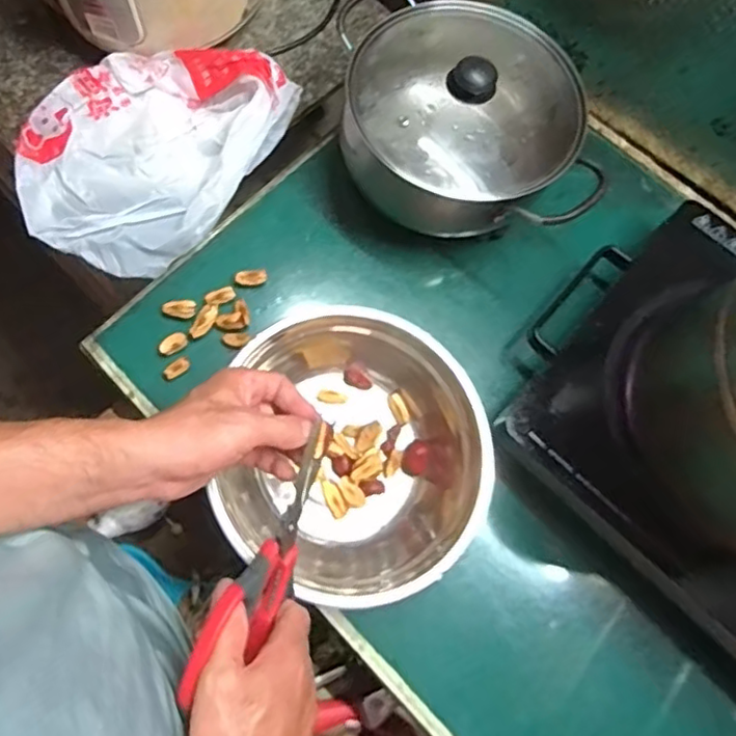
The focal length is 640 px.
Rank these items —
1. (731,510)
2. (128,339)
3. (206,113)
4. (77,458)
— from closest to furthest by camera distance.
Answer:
(77,458), (731,510), (128,339), (206,113)

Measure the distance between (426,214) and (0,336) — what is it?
53.82 inches

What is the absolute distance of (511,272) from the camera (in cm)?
69.6

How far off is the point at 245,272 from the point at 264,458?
213 mm

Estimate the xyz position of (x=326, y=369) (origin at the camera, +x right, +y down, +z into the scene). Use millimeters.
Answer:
(-44, -4, 618)

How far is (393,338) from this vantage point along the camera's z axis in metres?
0.578

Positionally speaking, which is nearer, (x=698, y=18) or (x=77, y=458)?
(x=77, y=458)

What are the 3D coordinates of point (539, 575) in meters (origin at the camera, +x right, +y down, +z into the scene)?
(0.143, 0.172, 0.623)

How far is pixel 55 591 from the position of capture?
13.93 inches

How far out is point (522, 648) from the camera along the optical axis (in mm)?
609

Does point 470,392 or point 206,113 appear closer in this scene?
point 470,392

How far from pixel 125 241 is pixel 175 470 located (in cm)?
31.4

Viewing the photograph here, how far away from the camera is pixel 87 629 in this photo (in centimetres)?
36.3

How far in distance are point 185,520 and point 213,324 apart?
0.248m

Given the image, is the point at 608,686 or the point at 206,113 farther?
the point at 206,113

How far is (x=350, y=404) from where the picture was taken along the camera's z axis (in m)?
0.622

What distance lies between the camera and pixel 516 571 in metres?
0.620

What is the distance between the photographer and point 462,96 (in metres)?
0.559

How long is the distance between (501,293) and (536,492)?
0.653 ft

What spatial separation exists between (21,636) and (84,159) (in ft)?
1.699

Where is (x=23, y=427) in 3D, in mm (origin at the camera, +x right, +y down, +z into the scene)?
(-218, 35, 390)

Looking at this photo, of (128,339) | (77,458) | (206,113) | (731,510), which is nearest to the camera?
(77,458)

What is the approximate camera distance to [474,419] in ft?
1.845
